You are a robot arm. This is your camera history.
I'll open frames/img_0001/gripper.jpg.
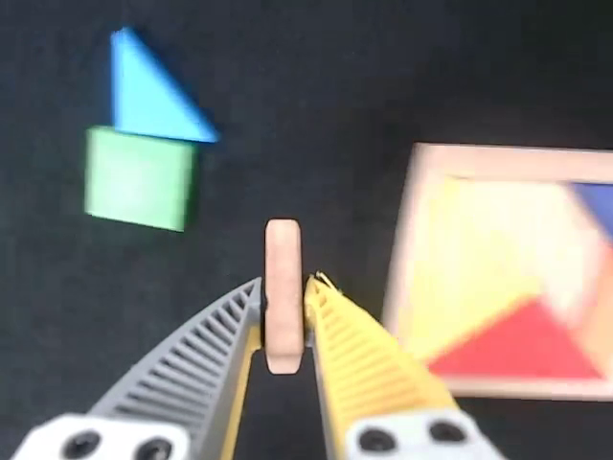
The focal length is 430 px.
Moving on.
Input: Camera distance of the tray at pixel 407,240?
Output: 18.3 cm
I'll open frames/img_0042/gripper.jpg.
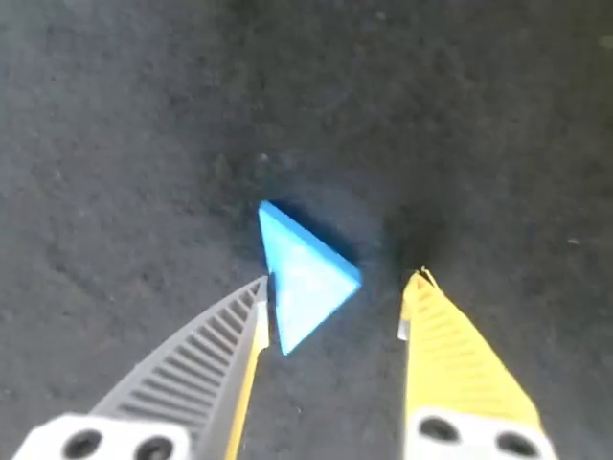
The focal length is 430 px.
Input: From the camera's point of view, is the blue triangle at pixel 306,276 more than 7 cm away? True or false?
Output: true
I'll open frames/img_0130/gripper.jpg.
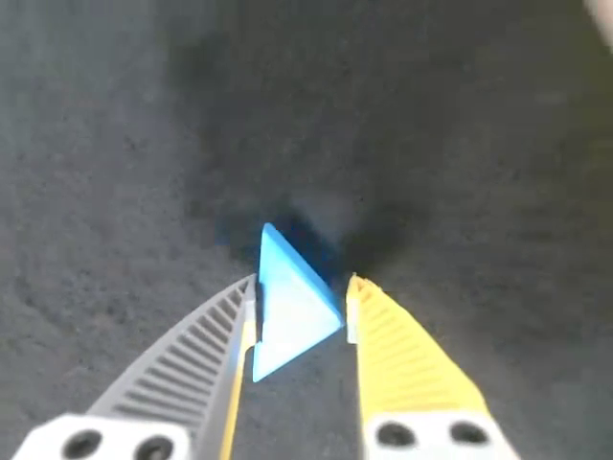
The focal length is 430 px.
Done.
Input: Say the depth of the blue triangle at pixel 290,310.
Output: 12.0 cm
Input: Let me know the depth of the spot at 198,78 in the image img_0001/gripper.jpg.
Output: 16.1 cm
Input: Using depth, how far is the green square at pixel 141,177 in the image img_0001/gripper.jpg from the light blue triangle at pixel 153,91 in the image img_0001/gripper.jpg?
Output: 3.3 cm
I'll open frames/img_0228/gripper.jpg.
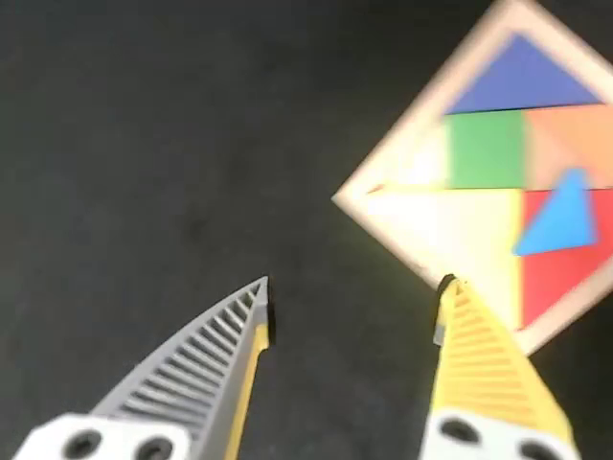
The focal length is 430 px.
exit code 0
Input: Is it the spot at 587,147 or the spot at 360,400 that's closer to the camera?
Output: the spot at 587,147
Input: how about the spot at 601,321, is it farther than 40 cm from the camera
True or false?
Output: false
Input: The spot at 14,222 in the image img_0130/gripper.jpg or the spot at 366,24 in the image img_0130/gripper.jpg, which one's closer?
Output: the spot at 366,24 in the image img_0130/gripper.jpg
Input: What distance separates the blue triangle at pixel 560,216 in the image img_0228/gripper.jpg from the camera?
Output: 20.2 cm
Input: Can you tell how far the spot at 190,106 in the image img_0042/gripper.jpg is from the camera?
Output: 10.7 cm
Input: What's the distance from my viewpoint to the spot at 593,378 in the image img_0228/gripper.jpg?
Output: 21.4 cm
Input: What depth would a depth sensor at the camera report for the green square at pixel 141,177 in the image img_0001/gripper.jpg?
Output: 16.8 cm
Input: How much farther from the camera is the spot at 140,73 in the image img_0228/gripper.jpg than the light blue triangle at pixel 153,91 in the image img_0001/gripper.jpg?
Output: 8.2 cm
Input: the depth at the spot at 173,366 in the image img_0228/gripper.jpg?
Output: 9.4 cm
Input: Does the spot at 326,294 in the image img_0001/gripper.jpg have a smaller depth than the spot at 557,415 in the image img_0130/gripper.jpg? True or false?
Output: true
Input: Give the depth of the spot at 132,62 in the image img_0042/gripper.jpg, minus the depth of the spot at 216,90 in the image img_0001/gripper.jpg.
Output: -6.0 cm
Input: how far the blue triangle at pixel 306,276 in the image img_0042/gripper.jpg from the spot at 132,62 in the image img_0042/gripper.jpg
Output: 6.8 cm
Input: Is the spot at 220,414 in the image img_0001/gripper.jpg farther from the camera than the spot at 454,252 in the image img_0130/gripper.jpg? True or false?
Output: false
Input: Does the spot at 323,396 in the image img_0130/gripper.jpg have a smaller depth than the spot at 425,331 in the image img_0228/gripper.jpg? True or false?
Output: true
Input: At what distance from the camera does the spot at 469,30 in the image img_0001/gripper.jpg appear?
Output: 15.5 cm
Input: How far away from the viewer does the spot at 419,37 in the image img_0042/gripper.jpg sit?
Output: 9.9 cm
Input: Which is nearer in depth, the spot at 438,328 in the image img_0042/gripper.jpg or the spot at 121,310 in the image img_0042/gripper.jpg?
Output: the spot at 438,328 in the image img_0042/gripper.jpg
